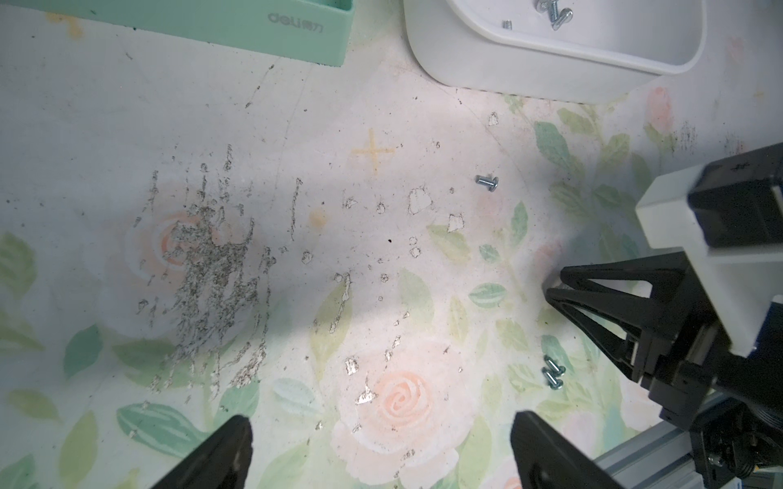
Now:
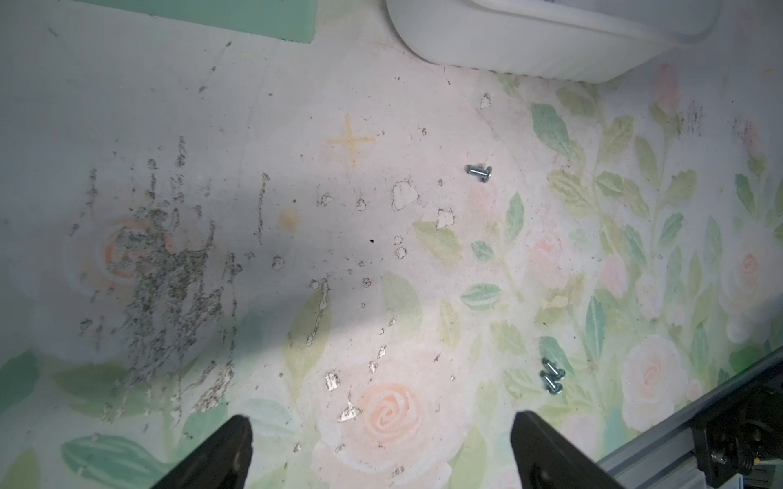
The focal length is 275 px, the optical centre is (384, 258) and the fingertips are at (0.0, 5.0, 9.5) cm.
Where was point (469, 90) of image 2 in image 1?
[479, 109]
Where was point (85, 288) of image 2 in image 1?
[143, 273]
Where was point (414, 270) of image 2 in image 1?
[427, 268]
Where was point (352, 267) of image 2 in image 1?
[371, 263]
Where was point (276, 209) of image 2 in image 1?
[307, 210]
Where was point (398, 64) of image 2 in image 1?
[416, 85]
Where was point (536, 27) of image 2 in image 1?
[539, 58]
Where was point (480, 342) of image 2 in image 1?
[486, 337]
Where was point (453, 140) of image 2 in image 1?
[464, 153]
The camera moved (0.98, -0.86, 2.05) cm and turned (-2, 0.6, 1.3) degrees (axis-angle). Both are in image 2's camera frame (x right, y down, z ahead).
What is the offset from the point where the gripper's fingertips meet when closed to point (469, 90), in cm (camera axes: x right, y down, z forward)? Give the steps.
Same point in image 1: (479, 109)
Lens distortion: small
Without the rotation = (479, 109) rotated by (2, -0.6, -1.3) degrees = (474, 95)
Shift in x = 474 - 469 = 5 px, too small to triangulate
Estimated depth ~ 20.8 cm
Right of the camera ~ 6.5 cm
Down from the camera ~ -11.9 cm
From the fingertips = (right, down, depth) - fingertips = (6.5, -11.9, 20.8) - (0.0, 5.0, 9.5) = (6.5, -16.9, 11.3) cm
Would the fingertips close on that exact spot? no
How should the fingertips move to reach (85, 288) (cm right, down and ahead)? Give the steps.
Same point in image 1: (143, 273)
Lens distortion: small
Without the rotation = (143, 273) rotated by (2, -0.6, -1.3) degrees = (139, 269)
Shift in x = 139 - 85 = 54 px
Pixels from centre = 139 - 384 = -245 px
Depth = (focal length * move right - pixels from centre * move ahead) / shift = (275 * 0.98 - (-245) * 2.05) / 54 = (269.5 - (-502.25)) / 54 = 771.75 / 54 = 14.3 cm
Right of the camera ~ -15.6 cm
Down from the camera ~ 1.4 cm
From the fingertips = (right, down, depth) - fingertips = (-15.6, 1.4, 14.3) - (0.0, 5.0, 9.5) = (-15.6, -3.6, 4.8) cm
Would the fingertips close on that exact spot? no
